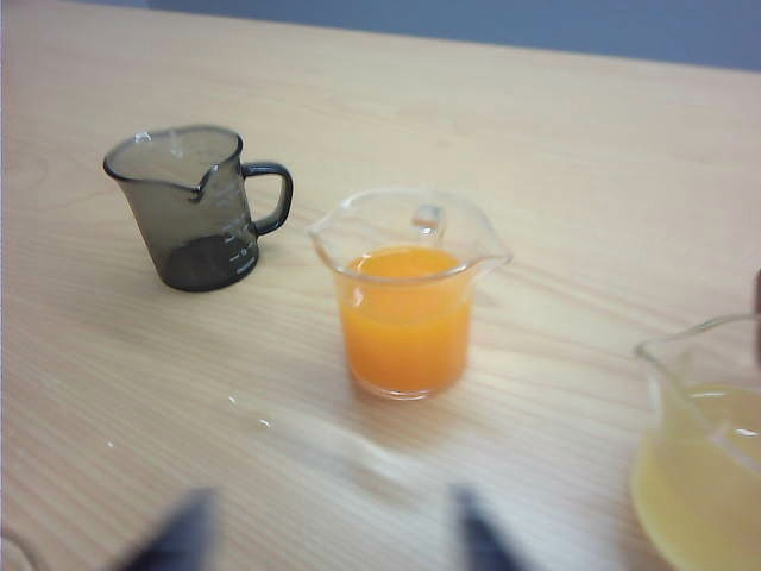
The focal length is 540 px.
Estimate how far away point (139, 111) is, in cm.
44.9
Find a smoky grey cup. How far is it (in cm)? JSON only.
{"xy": [195, 208], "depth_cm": 23.0}
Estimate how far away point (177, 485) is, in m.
0.180
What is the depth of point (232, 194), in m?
0.242
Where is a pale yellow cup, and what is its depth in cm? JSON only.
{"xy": [703, 440], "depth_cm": 17.3}
